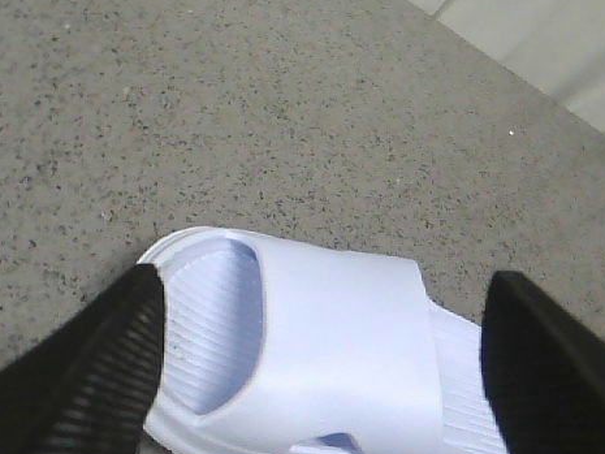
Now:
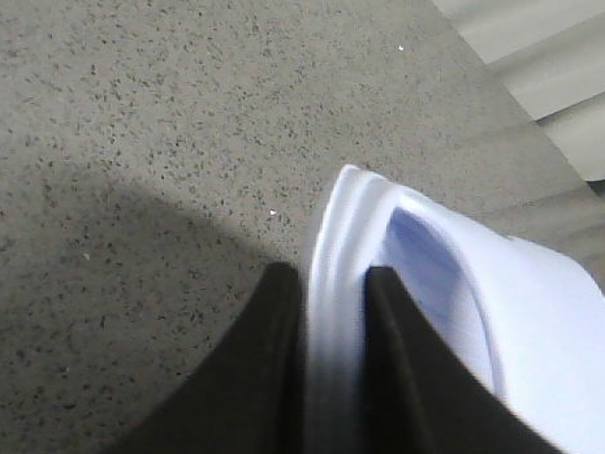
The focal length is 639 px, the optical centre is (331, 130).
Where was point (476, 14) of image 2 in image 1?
[578, 88]
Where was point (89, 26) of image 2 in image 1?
[252, 162]
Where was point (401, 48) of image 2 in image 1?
[512, 133]
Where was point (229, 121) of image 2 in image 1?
[373, 221]
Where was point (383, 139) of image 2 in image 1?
[514, 219]
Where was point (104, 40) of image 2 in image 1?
[265, 171]
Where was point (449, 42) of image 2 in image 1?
[558, 119]
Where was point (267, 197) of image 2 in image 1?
hidden
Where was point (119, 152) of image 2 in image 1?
hidden
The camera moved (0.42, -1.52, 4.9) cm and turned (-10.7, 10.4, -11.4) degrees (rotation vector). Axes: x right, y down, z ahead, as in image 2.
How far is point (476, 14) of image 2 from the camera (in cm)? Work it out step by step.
Match in image 1: (578, 88)
Lens distortion: small
With the camera's turn undone = (578, 88) rotated by (10.7, -10.4, 11.4) degrees = (471, 9)
Parallax in x = 471 - 476 = -5 px, too small to triangulate
Estimated depth ≈ 65.4 cm
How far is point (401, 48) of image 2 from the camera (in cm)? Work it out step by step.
Match in image 1: (512, 133)
Lens distortion: small
With the camera's turn undone = (512, 133) rotated by (10.7, -10.4, 11.4) degrees = (401, 39)
Parallax in y = 39 - 48 = -9 px, too small to triangulate
Estimated depth ≈ 53.4 cm
